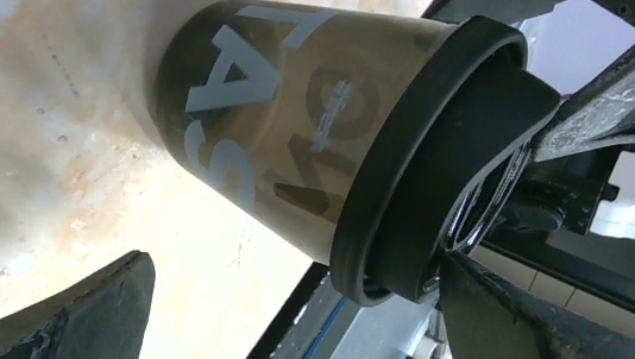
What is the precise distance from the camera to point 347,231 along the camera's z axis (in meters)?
0.13

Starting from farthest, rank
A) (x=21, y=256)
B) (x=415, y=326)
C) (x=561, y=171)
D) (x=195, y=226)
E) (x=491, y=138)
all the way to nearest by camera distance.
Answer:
1. (x=415, y=326)
2. (x=561, y=171)
3. (x=195, y=226)
4. (x=21, y=256)
5. (x=491, y=138)

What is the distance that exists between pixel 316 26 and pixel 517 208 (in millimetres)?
334

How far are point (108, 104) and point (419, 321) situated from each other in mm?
725

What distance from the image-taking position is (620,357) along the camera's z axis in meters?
0.08

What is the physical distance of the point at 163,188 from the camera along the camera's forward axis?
0.20 m

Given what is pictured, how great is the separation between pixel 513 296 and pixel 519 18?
0.14 meters

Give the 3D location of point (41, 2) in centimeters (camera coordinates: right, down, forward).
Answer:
(-7.2, -4.6, 13.2)

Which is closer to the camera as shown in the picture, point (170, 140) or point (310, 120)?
point (310, 120)

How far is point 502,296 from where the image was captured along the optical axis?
4.21 inches

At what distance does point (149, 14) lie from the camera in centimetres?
16.3

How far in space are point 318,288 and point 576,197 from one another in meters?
0.21

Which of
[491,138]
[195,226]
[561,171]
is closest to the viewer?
[491,138]

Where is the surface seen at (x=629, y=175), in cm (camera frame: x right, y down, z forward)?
(23.9, -0.3, 40.3)

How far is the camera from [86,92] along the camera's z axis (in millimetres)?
154

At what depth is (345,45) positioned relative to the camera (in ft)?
0.46

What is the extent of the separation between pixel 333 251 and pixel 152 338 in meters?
0.14

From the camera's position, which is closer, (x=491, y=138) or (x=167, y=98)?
(x=491, y=138)

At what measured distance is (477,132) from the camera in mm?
124

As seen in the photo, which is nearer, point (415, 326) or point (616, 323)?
point (415, 326)

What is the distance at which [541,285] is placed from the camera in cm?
411.3

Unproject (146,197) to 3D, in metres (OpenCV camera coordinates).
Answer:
(-0.066, 0.007, 0.194)

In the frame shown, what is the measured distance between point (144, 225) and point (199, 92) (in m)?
0.07
